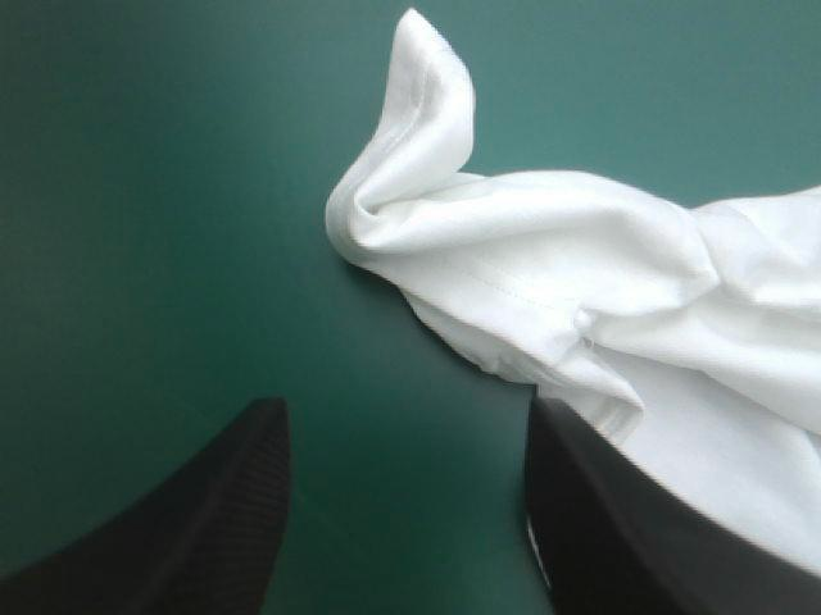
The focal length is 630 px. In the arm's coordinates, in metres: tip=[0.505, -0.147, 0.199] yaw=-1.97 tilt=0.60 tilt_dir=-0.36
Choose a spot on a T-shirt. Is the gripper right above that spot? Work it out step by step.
T-shirt: pixel (540, 255)
Spot straight below the gripper: (420, 434)
Gap right in the picture ≈ 0.042 m
Gap up in the picture ≈ 0.058 m
Picture right, in the arm's axes = (cos(yaw), sin(yaw)) = (cos(-1.97), sin(-1.97)) = (-0.389, -0.921)
Picture up, in the arm's axes = (-sin(yaw), cos(yaw)) = (0.921, -0.389)
Move = gap right × picture right + gap up × picture up = 0.042 × (-0.389, -0.921) + 0.058 × (0.921, -0.389) = (0.037, -0.061) m
Target = tip + move = (0.505, -0.147) + (0.037, -0.061) = (0.542, -0.208) m
Distance to move = √(0.037² + (-0.061)²) = 0.071 m
Lined up (within 0.02 m)? 0.071 ≥ 0.02, so no
